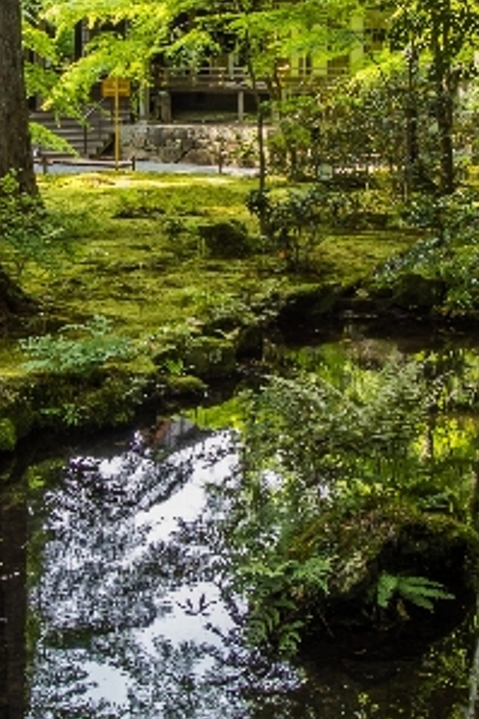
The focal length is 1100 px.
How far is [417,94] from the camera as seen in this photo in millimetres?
15713

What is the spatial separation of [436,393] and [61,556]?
376cm

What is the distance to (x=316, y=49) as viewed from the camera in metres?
16.3

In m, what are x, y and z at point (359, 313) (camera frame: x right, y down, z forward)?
(1.31, -0.51, 11.94)

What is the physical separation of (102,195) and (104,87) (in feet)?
23.8

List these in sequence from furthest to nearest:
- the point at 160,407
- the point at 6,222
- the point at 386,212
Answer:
the point at 386,212 > the point at 6,222 > the point at 160,407

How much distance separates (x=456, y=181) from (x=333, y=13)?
129 inches

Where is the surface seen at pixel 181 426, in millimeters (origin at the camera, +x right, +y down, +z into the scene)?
(-435, 499, 8441)

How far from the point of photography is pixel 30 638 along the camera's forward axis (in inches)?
206

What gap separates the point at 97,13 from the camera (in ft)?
49.0

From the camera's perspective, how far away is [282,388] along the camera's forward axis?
20.4ft

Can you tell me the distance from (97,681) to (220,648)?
604 millimetres

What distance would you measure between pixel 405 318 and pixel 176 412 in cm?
395

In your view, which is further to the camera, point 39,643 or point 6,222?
point 6,222

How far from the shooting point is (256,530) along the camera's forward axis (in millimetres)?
5676

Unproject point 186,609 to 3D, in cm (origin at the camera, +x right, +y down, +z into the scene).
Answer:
(-26, 122, 558)

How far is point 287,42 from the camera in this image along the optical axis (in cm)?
1550

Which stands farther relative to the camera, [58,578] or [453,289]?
[453,289]

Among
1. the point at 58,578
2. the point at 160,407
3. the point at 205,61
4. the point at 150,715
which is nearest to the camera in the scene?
the point at 150,715

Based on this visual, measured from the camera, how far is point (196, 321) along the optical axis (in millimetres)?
9823

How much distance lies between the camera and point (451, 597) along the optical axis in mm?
5267

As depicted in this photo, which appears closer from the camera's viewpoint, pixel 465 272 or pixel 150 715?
pixel 150 715

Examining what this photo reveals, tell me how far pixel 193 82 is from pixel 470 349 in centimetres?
1869
